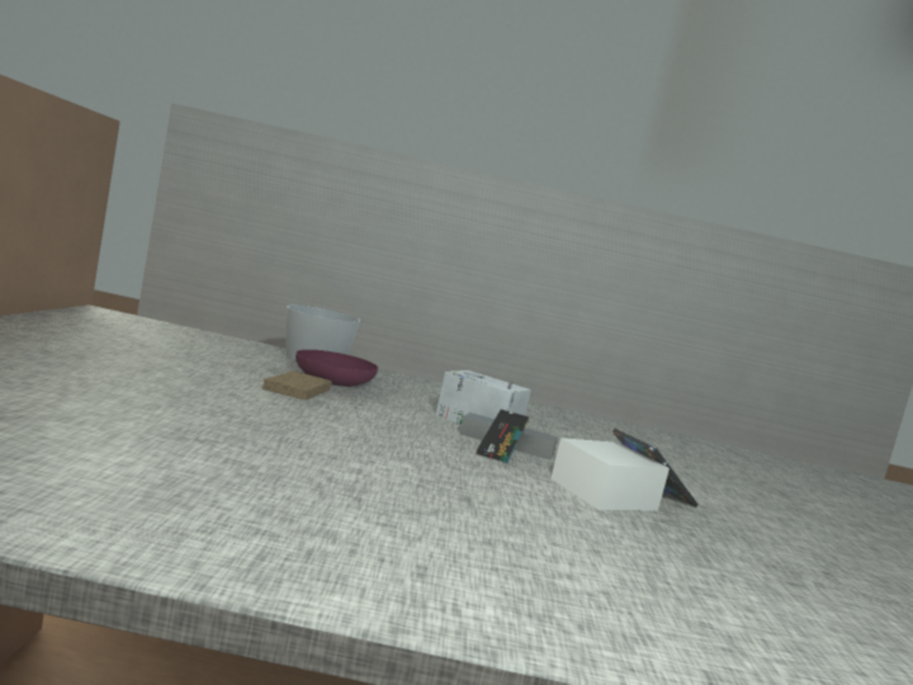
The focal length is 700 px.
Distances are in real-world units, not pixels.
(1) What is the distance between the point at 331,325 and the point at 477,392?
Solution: approx. 30.4 cm
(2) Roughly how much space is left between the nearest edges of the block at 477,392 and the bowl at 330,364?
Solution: approx. 12.3 cm
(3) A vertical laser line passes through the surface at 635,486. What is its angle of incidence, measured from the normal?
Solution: approx. 90°
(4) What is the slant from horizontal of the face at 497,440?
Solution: approx. 19°
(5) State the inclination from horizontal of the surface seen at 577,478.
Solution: approx. 90°
